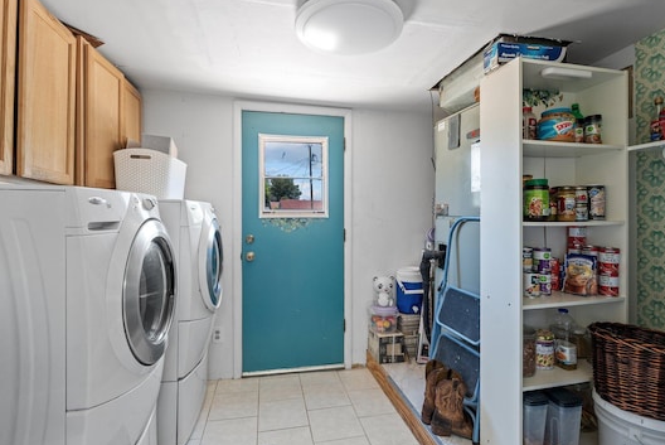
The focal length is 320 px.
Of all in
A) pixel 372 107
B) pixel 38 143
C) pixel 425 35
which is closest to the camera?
pixel 38 143

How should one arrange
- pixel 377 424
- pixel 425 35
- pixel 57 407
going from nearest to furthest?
pixel 57 407
pixel 425 35
pixel 377 424

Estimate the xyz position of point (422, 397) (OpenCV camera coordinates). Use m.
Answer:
(0.57, 1.10, 2.07)

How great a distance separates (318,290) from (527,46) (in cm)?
210

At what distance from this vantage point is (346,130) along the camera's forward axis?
2.70 meters

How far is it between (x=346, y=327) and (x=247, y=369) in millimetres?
853

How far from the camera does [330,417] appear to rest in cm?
206

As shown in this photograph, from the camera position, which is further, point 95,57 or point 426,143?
point 426,143

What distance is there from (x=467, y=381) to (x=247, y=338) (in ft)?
5.27

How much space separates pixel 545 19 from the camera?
1.47 m

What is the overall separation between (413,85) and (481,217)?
1.10 meters

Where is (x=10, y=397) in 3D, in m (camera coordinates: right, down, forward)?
(-0.91, 0.50, 0.93)

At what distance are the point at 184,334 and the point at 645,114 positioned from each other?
2665 millimetres

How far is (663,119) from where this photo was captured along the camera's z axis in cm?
140

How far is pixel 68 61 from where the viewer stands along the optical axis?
1525 millimetres

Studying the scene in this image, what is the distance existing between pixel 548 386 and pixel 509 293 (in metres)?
0.45

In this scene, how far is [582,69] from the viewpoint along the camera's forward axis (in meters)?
1.48

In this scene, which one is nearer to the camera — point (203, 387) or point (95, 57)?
point (95, 57)

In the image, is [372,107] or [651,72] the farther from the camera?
[372,107]

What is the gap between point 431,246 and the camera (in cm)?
257

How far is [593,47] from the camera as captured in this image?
5.65 feet

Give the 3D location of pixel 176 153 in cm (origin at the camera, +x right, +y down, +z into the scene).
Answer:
(-106, -48, 220)

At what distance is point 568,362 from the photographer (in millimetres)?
1607
